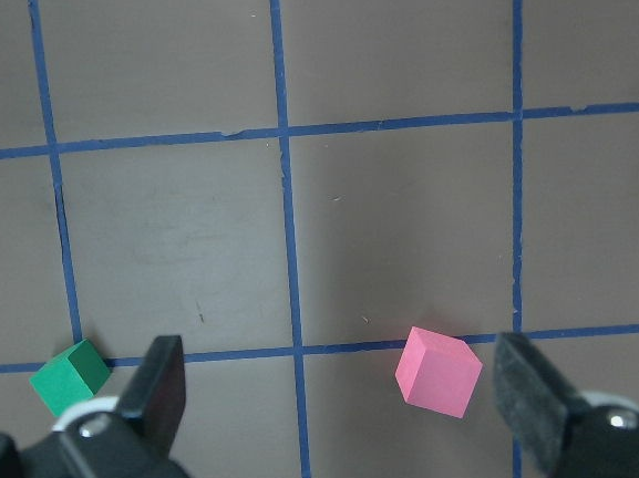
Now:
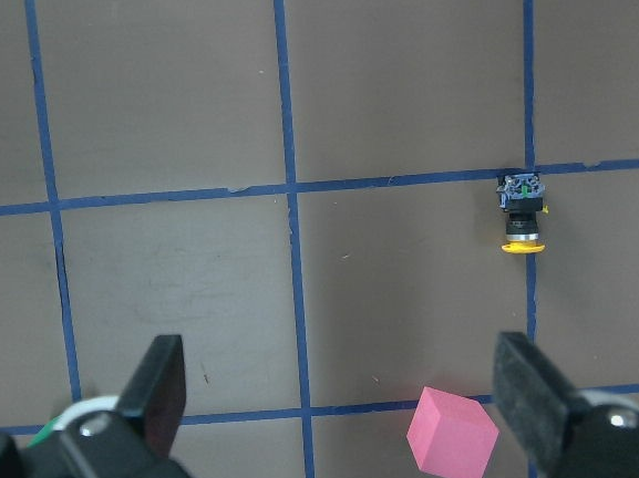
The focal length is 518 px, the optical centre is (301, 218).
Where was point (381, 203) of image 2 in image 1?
[371, 146]
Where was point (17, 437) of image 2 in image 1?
[21, 374]
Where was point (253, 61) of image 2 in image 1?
[245, 5]
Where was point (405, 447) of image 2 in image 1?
[393, 383]
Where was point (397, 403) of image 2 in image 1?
[385, 342]
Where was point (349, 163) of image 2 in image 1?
[340, 107]
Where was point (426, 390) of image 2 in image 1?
[414, 329]
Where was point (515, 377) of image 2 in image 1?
on the gripper
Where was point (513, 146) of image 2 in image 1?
[501, 90]
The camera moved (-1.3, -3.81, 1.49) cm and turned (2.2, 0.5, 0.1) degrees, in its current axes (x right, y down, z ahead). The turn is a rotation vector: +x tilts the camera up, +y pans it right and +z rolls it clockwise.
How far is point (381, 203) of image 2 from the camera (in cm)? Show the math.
In image 1: (371, 146)
Lens distortion: small
Without the rotation = (371, 146) rotated by (-2.2, -0.5, -0.1) degrees = (366, 166)
Shift in y = 166 - 203 = -37 px
Pixels from centre = 166 - 218 = -52 px
Depth = (focal length * move down - pixels from centre * move ahead) / shift = (518 * (-3.81) - (-52) * 1.49) / (-37) = (-1973.58 - (-77.48)) / (-37) = -1896.1 / (-37) = 51.2 cm
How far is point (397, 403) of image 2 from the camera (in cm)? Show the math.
In image 1: (385, 342)
Lens distortion: small
Without the rotation = (385, 342) rotated by (-2.2, -0.5, -0.1) degrees = (381, 363)
Shift in y = 363 - 403 = -40 px
Pixels from centre = 363 - 218 = 145 px
Depth = (focal length * move down - pixels from centre * move ahead) / shift = (518 * (-3.81) - 145 * 1.49) / (-40) = (-1973.58 - 216.05) / (-40) = -2189.63 / (-40) = 54.7 cm
